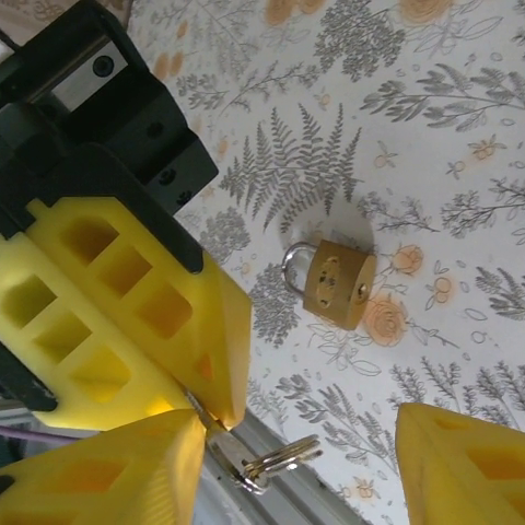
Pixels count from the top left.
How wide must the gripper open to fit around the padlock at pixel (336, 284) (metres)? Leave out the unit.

0.05

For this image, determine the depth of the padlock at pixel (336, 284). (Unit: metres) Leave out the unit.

0.26

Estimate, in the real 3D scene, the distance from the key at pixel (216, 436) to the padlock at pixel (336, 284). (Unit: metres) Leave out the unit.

0.17

